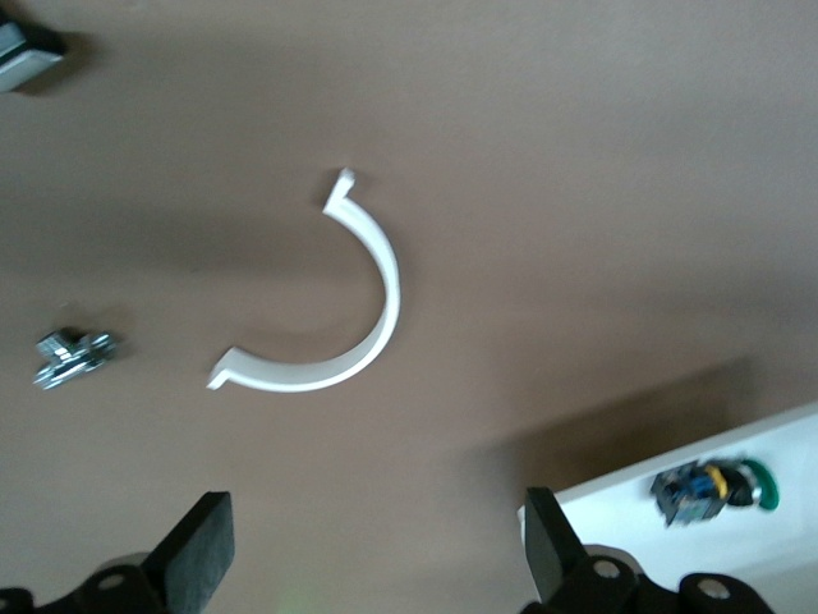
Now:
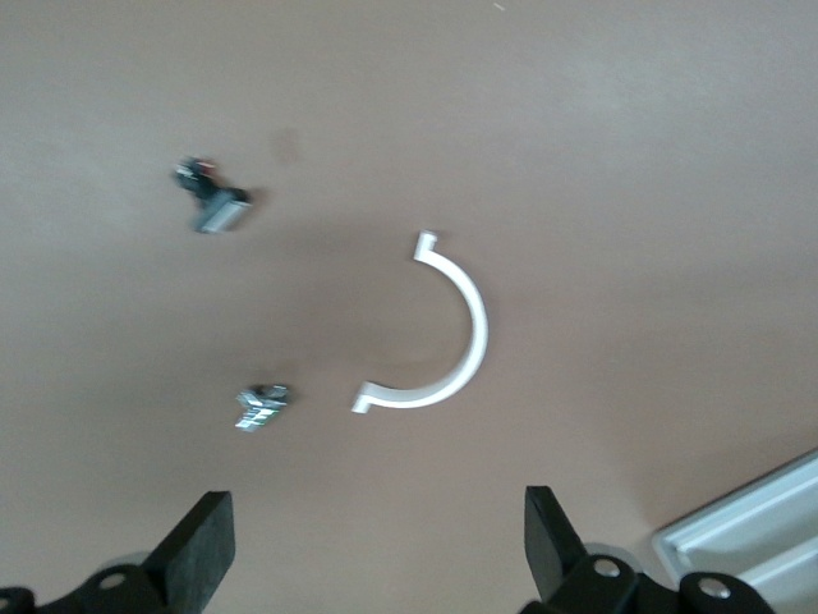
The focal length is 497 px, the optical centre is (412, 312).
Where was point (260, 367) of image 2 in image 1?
[76, 306]
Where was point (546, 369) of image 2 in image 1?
[460, 366]
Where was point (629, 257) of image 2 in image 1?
[591, 258]
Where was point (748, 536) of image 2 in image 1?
hidden
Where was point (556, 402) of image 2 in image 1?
[462, 403]
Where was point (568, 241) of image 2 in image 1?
[526, 222]
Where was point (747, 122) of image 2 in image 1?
[777, 123]
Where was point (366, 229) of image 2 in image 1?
[256, 145]
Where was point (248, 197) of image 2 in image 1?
[64, 47]
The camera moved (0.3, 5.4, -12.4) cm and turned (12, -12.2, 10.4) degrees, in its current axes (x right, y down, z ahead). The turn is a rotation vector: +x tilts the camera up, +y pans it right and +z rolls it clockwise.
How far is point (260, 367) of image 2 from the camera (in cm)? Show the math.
Match in image 1: (76, 306)
Lens distortion: small
Without the rotation = (76, 306) rotated by (-12, 12.2, -10.4) degrees = (218, 454)
Disparity in y = 454 − 367 = 87 px
Pixels from centre = 454 − 312 = 142 px
Depth = (focal length × move down − pixels from centre × move ahead) / disparity = (497 × 5.4 − 142 × (-12.4)) / 87 = (2683.8 − (-1760.8)) / 87 = 4444.6 / 87 = 51.1 cm
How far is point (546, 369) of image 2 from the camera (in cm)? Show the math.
Match in image 1: (460, 366)
Lens distortion: small
Without the rotation = (460, 366) rotated by (-12, 12.2, -10.4) degrees = (596, 460)
Disparity in y = 460 − 369 = 91 px
Pixels from centre = 460 − 312 = 148 px
Depth = (focal length × move down − pixels from centre × move ahead) / disparity = (497 × 5.4 − 148 × (-12.4)) / 91 = (2683.8 − (-1835.2)) / 91 = 4519 / 91 = 49.7 cm
